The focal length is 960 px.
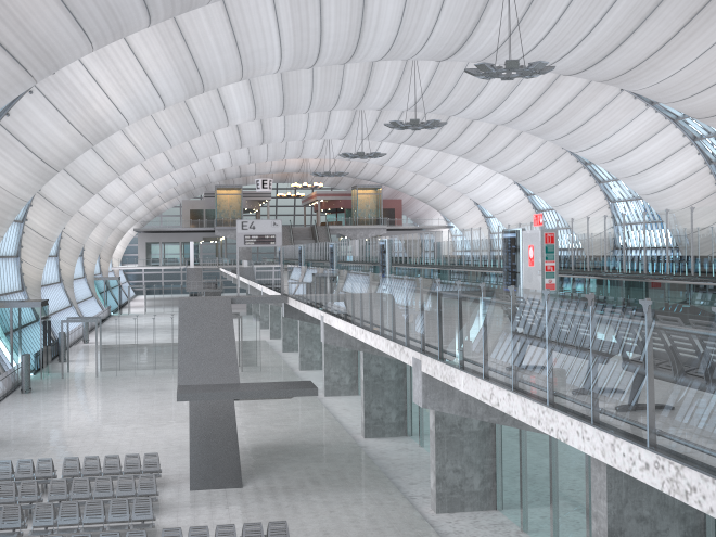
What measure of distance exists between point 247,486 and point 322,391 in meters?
18.8

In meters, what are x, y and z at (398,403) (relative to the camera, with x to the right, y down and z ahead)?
(1.43, 4.73, 33.99)

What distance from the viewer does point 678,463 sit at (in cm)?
643

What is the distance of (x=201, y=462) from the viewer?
90.8 feet

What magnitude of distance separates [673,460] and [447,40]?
1738 inches

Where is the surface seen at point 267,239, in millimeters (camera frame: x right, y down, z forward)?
(-3111, -1012, 33089)

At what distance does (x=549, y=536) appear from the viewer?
68.2 ft

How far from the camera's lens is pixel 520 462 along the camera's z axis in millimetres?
22341

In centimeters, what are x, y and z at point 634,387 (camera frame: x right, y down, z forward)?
(201, 87, 702)

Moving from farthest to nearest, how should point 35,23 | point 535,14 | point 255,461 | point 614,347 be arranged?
1. point 535,14
2. point 255,461
3. point 35,23
4. point 614,347

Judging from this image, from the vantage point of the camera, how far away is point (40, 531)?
21282 mm

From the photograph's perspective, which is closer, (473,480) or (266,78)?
(473,480)

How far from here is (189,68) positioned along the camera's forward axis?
45.3m

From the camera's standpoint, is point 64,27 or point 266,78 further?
point 266,78

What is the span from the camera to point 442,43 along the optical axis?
49.1 m

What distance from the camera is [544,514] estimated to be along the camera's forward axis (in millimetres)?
21078

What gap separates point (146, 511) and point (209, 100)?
43.4 metres

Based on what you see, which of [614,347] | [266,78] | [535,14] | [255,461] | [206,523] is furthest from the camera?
[266,78]

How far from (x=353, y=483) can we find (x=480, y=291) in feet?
56.4

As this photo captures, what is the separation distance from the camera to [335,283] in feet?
69.9

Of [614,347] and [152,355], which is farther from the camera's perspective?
[152,355]

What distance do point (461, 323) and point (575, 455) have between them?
8954mm

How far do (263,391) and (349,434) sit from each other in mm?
10362
